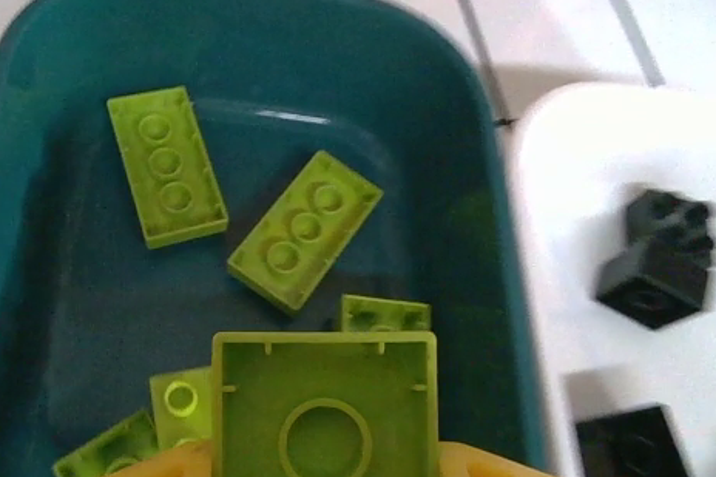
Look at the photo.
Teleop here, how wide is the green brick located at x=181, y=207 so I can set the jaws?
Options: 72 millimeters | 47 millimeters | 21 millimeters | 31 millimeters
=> 31 millimeters
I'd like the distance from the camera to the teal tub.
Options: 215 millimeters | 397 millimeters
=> 215 millimeters
